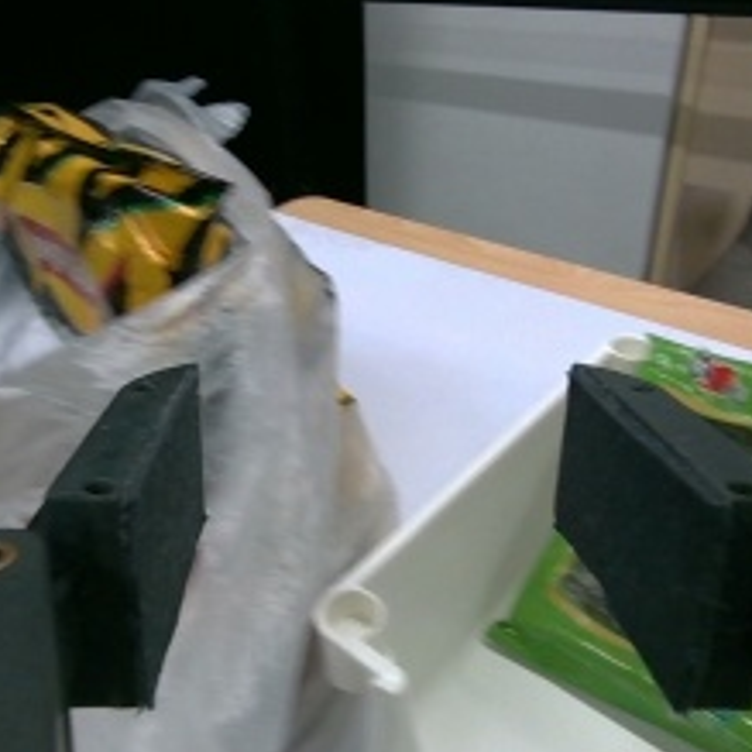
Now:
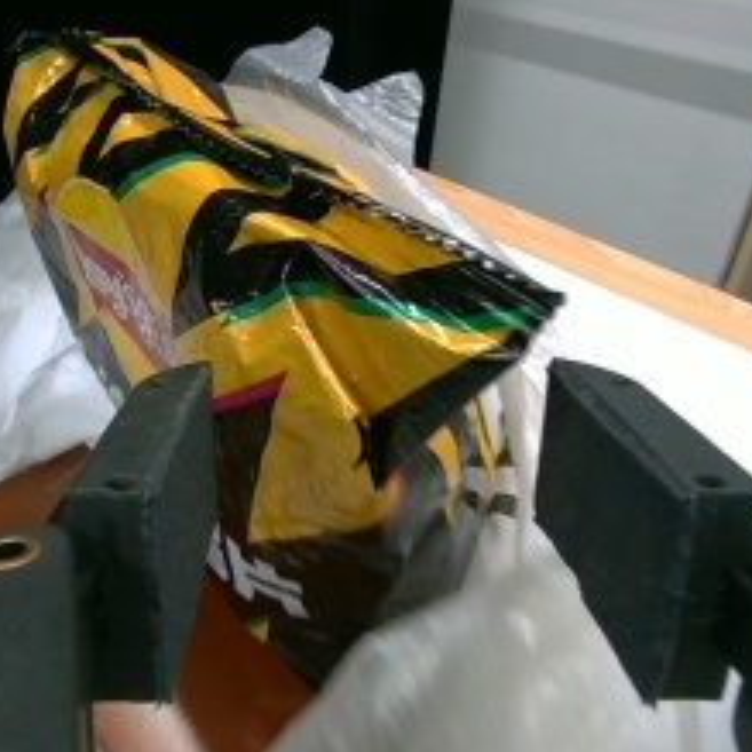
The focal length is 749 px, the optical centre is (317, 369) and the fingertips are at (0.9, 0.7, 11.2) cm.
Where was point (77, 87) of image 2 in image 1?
[14, 134]
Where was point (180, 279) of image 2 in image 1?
[82, 225]
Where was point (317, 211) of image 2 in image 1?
[135, 169]
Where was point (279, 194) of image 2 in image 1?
[121, 167]
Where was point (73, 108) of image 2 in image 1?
[13, 146]
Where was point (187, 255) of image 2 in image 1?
[83, 210]
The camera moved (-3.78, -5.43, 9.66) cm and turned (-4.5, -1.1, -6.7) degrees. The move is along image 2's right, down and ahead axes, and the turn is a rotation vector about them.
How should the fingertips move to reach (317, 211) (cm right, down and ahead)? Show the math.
Match in image 1: (135, 169)
Lens distortion: small
Corrected for the turn = (135, 169) rotated by (4.5, 1.1, 6.7) degrees = (174, 86)
Parallax in x = 174 − 317 = -143 px
Pixels from centre = 174 − 317 = -143 px
Depth = (focal length × move right − pixels from centre × move ahead) / parallax = (749 × (-3.78) − (-143) × 9.66) / (-143) = (-2831.22 − (-1381.38)) / (-143) = -1449.84 / (-143) = 10.1 cm
Right of the camera = (x − centre x) × depth / focal length = (317 − 317) × 10.1 / 749 = 0.0 cm
Down from the camera = (y − centre y) × depth / focal length = (211 − 369) × 10.1 / 749 = -2.1 cm
From the fingertips = (right, down, depth) − fingertips = (0.0, -2.1, 10.1) − (0.9, 0.7, 11.2) = (-0.9, -2.8, -1.1) cm
Is that point where the fingertips would close? no
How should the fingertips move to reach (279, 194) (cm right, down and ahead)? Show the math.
Match in image 1: (121, 167)
Lens distortion: small
Corrected for the turn = (121, 167) rotated by (4.5, 1.1, 6.7) degrees = (160, 82)
Parallax in x = 160 − 279 = -119 px
Pixels from centre = 160 − 317 = -157 px
Depth = (focal length × move right − pixels from centre × move ahead) / parallax = (749 × (-3.78) − (-157) × 9.66) / (-119) = (-2831.22 − (-1516.62)) / (-119) = -1314.6 / (-119) = 11.0 cm
Right of the camera = (x − centre x) × depth / focal length = (279 − 317) × 11.0 / 749 = -0.6 cm
Down from the camera = (y − centre y) × depth / focal length = (194 − 369) × 11.0 / 749 = -2.6 cm
From the fingertips = (right, down, depth) − fingertips = (-0.6, -2.6, 11.0) − (0.9, 0.7, 11.2) = (-1.5, -3.3, -0.2) cm
Is that point where the fingertips would close? no
